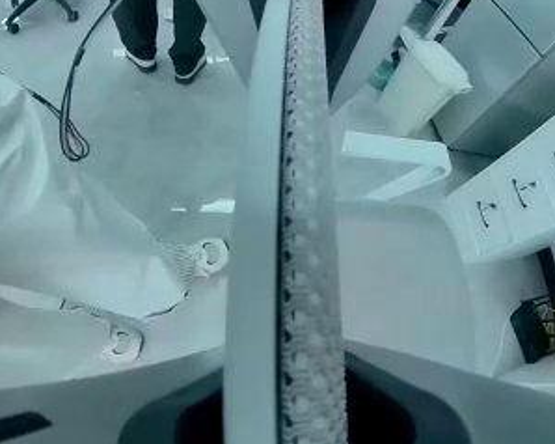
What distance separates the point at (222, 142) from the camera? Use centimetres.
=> 103 cm
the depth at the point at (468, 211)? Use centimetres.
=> 103 cm
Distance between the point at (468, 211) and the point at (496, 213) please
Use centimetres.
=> 14 cm
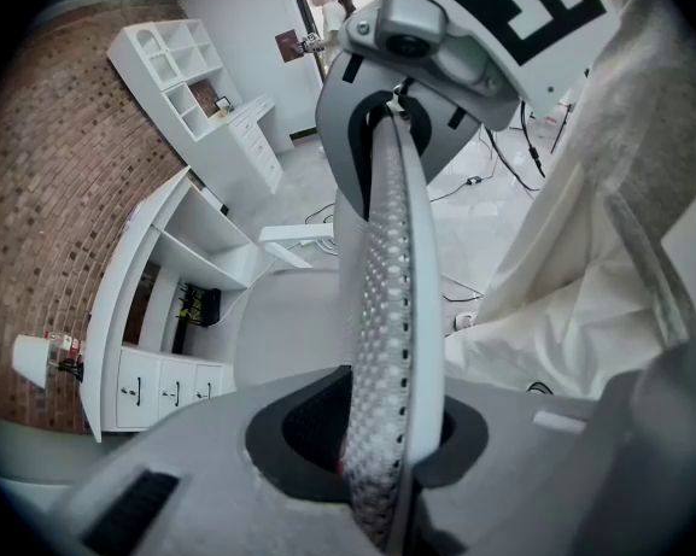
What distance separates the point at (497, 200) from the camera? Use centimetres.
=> 100 cm
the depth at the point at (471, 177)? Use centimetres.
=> 111 cm
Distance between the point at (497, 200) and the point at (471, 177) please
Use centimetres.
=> 27 cm
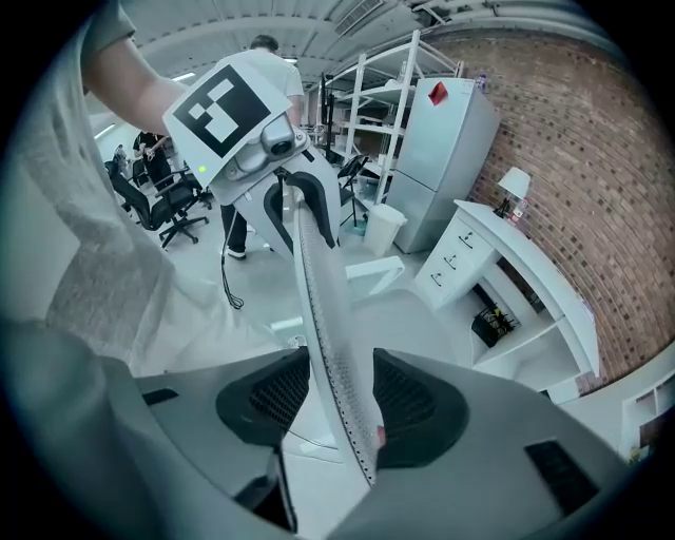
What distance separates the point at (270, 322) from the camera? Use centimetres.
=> 91 cm
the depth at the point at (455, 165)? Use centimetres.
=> 87 cm
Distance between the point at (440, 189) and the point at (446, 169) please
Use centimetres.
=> 16 cm
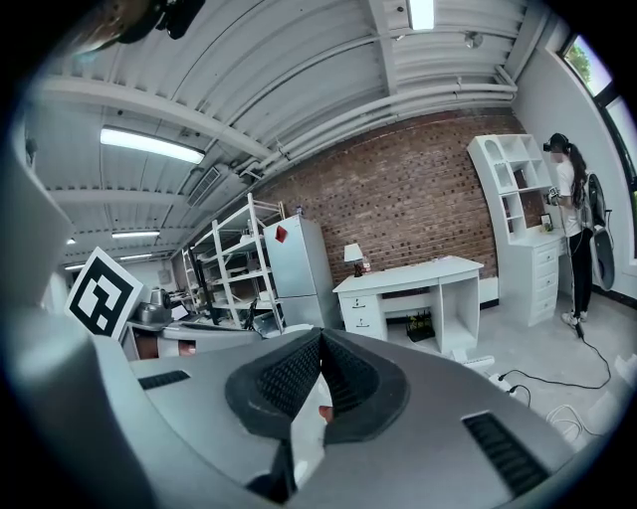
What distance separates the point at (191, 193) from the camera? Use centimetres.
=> 213 cm
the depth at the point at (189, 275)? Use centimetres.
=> 317 cm
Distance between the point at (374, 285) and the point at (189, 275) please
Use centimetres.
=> 439 cm
